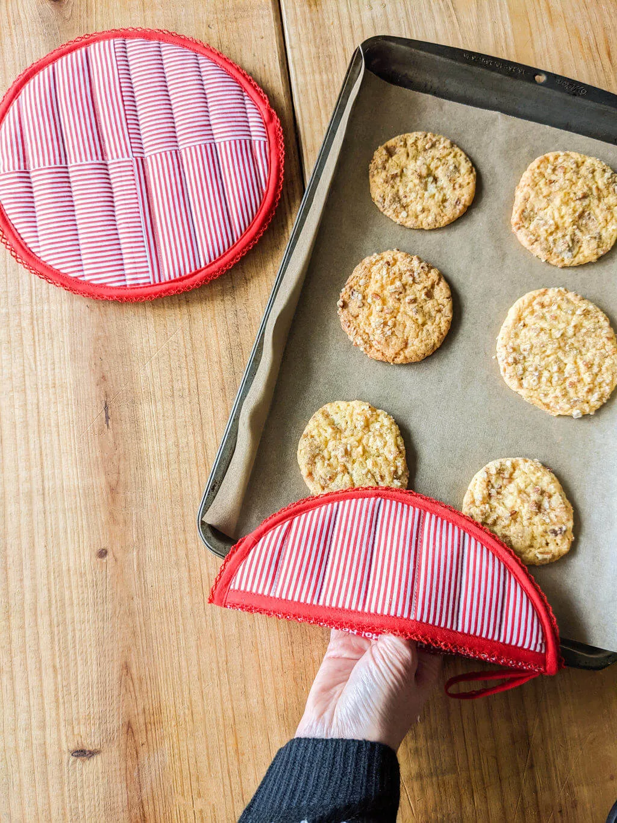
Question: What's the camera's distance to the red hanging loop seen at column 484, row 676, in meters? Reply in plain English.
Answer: Looking through the camera, the red hanging loop seen at column 484, row 676 is about 0.457 m away.

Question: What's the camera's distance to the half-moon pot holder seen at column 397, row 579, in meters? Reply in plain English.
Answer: Looking through the camera, the half-moon pot holder seen at column 397, row 579 is about 0.440 m away.

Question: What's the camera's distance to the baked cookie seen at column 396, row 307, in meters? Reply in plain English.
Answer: Looking through the camera, the baked cookie seen at column 396, row 307 is about 0.499 m away.

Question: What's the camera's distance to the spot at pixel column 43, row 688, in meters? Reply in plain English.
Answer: Looking through the camera, the spot at pixel column 43, row 688 is about 0.490 m away.

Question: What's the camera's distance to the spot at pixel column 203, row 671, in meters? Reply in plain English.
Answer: Looking through the camera, the spot at pixel column 203, row 671 is about 0.489 m away.

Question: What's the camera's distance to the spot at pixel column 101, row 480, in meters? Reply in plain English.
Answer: Looking through the camera, the spot at pixel column 101, row 480 is about 0.503 m away.

